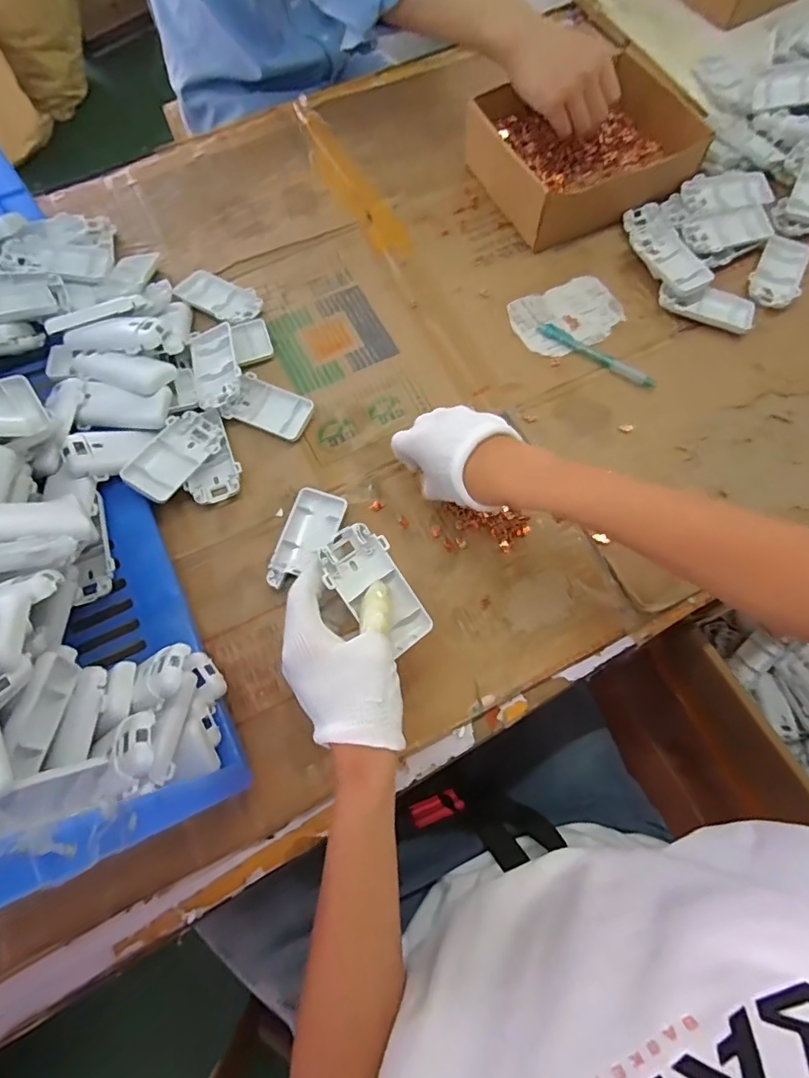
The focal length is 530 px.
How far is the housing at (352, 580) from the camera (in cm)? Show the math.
Edges: (336, 535), (422, 639)
Actual size ~ 9.7 cm
Apparent size = sqrt((422 - 336)**2 + (639 - 535)**2) = 135 px
Depth = focal length * actual size / apparent size = 530 * 9.7 / 135 = 38.1 cm
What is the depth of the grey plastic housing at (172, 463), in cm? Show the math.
Edges: (215, 414), (137, 492)
Actual size ~ 10.2 cm
Apparent size = sqrt((215 - 137)**2 + (492 - 414)**2) = 110 px
Depth = focal length * actual size / apparent size = 530 * 10.2 / 110 = 49.1 cm
